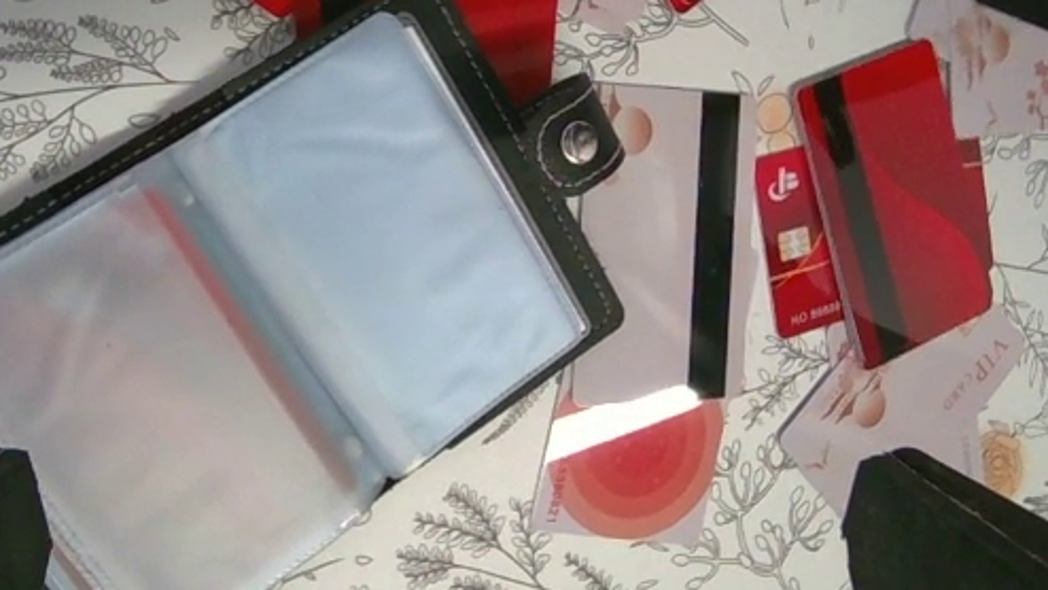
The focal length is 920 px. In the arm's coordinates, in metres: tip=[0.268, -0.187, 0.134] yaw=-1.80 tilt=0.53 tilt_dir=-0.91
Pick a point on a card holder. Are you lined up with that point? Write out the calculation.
Card holder: pixel (245, 319)
Spot straight below the gripper: (271, 310)
Offset right in the picture ≈ -0.006 m
Offset up in the picture ≈ -0.001 m
Picture right, in the arm's axes = (cos(yaw), sin(yaw)) = (cos(-1.80), sin(-1.80)) = (-0.227, -0.974)
Picture up, in the arm's axes = (-sin(yaw), cos(yaw)) = (0.974, -0.227)
Move = offset right × picture right + offset up × picture up = -0.006 × (-0.227, -0.974) + (-0.001) × (0.974, -0.227) = (0.000, 0.006) m
Goal = tip + move = (0.268, -0.187) + (0.000, 0.006) = (0.268, -0.181) m
Length of the move = √(0.000² + 0.006²) = 0.006 m
Lined up (within 0.02 m)? 0.006 < 0.02, so yes
